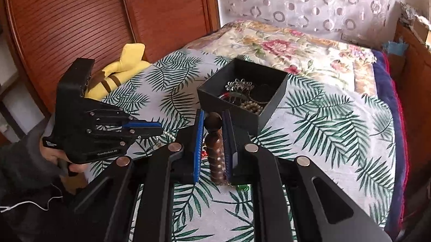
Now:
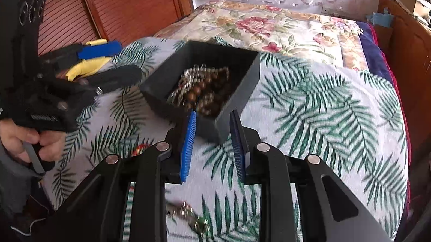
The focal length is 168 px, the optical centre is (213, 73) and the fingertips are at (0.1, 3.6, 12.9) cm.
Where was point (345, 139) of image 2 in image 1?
[344, 141]
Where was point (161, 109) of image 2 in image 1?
[213, 108]
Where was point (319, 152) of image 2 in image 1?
[324, 147]
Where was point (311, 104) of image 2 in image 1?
[321, 115]
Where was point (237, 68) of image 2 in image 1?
[271, 83]
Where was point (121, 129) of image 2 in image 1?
[173, 121]
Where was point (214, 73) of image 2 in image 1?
[251, 85]
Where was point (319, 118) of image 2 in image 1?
[326, 124]
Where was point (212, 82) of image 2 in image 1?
[250, 91]
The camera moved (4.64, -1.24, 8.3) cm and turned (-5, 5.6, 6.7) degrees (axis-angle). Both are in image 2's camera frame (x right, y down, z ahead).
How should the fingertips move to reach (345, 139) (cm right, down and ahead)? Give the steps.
Same point in image 1: (344, 141)
Lens distortion: significant, but it mostly cancels in the depth
Without the rotation = (344, 141) rotated by (5, -5.6, -6.7) degrees = (322, 107)
Disparity in y = 107 - 139 = -32 px
Pixels from centre = 107 - 73 = 34 px
Depth = (focal length * move down - pixels from centre * move ahead) / disparity = (168 * (-1.24) - 34 * 8.3) / (-32) = (-208.32 - 282.2) / (-32) = -490.52 / (-32) = 15.3 cm
Right of the camera ~ 17.0 cm
Down from the camera ~ 8.5 cm
From the fingertips = (right, down, depth) - fingertips = (17.0, 8.5, 15.3) - (0.1, 3.6, 12.9) = (16.9, 4.9, 2.4) cm
Between the fingers? no
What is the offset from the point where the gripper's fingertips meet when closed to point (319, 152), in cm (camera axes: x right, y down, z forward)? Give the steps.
Same point in image 1: (324, 147)
Lens distortion: significant, but it mostly cancels in the depth
Without the rotation = (324, 147) rotated by (5, -5.6, -6.7) degrees = (305, 115)
Disparity in y = 115 - 152 = -37 px
Pixels from centre = 115 - 73 = 42 px
Depth = (focal length * move down - pixels from centre * move ahead) / disparity = (168 * (-1.24) - 42 * 8.3) / (-37) = (-208.32 - 348.6) / (-37) = -556.92 / (-37) = 15.1 cm
Right of the camera ~ 12.5 cm
Down from the camera ~ 9.2 cm
From the fingertips = (right, down, depth) - fingertips = (12.5, 9.2, 15.1) - (0.1, 3.6, 12.9) = (12.4, 5.6, 2.2) cm
Between the fingers? no
